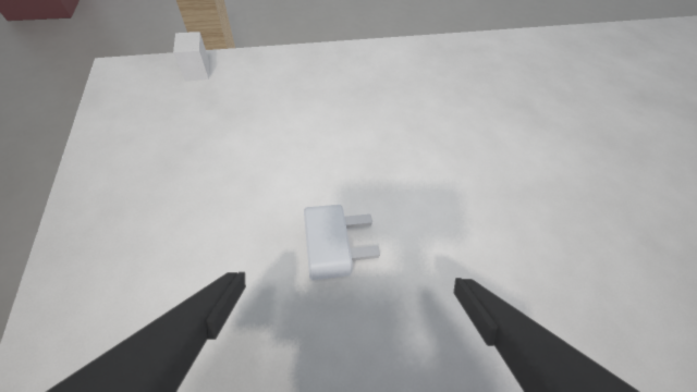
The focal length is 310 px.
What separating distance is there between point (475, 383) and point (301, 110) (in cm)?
22.4

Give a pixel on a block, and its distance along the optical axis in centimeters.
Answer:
(191,56), 25.7 centimeters

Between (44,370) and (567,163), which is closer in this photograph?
(44,370)

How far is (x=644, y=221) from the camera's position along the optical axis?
0.722ft

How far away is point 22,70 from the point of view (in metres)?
1.594

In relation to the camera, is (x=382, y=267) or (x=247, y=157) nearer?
(x=382, y=267)

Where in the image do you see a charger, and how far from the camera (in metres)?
(333,242), 0.175 metres

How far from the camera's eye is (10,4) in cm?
178.3

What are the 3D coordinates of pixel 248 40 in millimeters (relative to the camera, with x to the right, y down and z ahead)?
(-620, -965, 1911)

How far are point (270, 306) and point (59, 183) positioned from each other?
0.167 metres

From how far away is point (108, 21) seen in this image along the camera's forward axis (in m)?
1.922

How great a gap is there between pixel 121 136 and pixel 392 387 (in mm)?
249

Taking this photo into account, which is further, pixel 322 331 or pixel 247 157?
pixel 247 157

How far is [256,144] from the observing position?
236mm

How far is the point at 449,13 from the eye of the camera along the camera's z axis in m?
2.330

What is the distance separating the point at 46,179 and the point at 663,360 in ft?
5.718

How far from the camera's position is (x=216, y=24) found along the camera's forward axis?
1095 mm

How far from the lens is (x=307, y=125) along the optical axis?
0.251 m

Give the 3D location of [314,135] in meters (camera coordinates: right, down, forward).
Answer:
(-0.027, -0.048, 0.246)
